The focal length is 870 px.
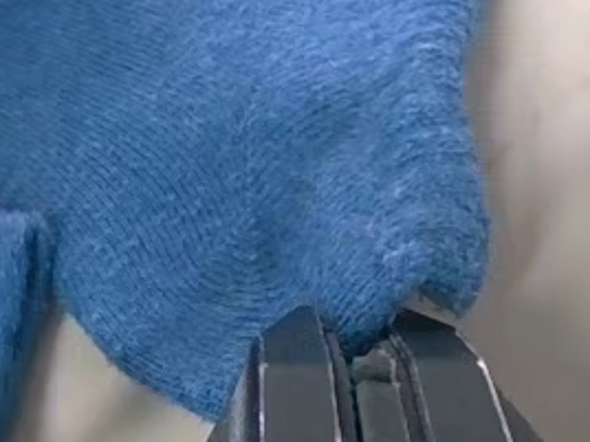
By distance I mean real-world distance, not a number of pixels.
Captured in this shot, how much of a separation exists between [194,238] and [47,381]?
3.5cm

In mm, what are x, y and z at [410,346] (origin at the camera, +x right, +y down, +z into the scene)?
(11, 12, 86)

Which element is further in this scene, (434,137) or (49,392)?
(49,392)

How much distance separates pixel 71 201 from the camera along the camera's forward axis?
0.135 meters

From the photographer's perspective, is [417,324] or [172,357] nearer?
[417,324]

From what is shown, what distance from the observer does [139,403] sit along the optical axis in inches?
4.88

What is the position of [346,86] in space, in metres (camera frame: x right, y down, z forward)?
(0.007, -0.018, 0.116)

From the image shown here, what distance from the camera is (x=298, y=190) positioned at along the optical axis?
0.374ft

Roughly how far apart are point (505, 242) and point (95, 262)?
0.192 feet

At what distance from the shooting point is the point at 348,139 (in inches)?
4.40

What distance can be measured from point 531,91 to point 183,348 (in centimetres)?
5.9

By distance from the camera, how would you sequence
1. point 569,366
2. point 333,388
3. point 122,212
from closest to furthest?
point 333,388 < point 569,366 < point 122,212

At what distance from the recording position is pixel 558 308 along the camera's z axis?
107 mm

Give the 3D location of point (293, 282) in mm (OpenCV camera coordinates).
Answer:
(0, 8, 108)

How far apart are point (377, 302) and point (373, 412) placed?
2.0 cm

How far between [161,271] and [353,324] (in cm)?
3.7

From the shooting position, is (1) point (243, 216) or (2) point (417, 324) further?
(1) point (243, 216)

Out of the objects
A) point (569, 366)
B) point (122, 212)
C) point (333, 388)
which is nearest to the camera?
point (333, 388)

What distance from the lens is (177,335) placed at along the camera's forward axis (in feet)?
0.383

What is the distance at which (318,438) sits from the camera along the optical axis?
6.9cm

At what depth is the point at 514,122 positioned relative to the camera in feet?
0.396

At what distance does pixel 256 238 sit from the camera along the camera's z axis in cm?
11.6

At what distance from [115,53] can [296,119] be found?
0.141ft
